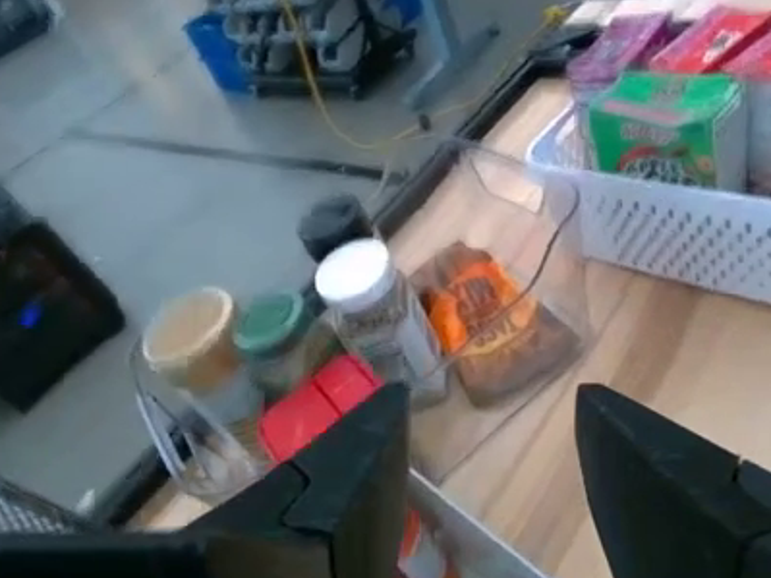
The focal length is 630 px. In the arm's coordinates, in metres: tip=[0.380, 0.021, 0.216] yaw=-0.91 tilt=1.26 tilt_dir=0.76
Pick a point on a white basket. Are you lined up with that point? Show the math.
White basket: pixel (725, 244)
Spot straight below the gripper: below the picture
Offset right in the picture ≈ 0.112 m
Offset up in the picture ≈ 0.224 m
Picture right, in the arm's axes = (cos(yaw), sin(yaw)) = (cos(-0.91), sin(-0.91)) = (0.614, -0.790)
Picture up, in the arm's axes = (-sin(yaw), cos(yaw)) = (0.790, 0.614)
Move = offset right × picture right + offset up × picture up = 0.112 × (0.614, -0.790) + 0.224 × (0.790, 0.614) = (0.246, 0.049) m
New position = tip + move = (0.380, 0.021) + (0.246, 0.049) = (0.626, 0.070) m
Length of the move = √(0.246² + 0.049²) = 0.251 m
Lined up (within 0.02 m)? 0.251 ≥ 0.02, so no
